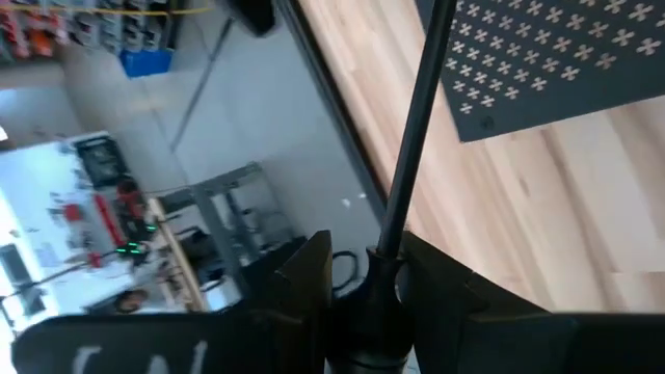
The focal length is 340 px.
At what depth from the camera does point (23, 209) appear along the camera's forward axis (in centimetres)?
421.9

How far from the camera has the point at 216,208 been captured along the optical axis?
2.824 m

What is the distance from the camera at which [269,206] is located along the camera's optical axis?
282.9 centimetres

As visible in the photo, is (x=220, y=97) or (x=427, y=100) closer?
(x=427, y=100)

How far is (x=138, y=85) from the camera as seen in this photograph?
14.672 ft

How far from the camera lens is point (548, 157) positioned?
0.324 metres

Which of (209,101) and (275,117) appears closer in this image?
(275,117)

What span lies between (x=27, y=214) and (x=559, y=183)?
5695mm

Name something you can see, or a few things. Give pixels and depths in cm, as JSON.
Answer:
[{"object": "thin stem", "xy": [417, 114], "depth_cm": 8.5}]

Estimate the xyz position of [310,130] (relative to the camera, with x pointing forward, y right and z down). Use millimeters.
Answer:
(2046, -152, -364)

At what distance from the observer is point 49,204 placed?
14.440 feet

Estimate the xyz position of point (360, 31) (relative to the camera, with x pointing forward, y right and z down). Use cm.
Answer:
(44.2, 3.3, -21.0)

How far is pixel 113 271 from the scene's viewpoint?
4.565m

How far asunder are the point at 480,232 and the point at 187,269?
2.314m

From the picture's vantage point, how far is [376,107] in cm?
46.7

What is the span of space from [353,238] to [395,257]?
79.02 inches

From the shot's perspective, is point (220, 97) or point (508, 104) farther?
point (220, 97)

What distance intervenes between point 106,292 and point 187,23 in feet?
12.134
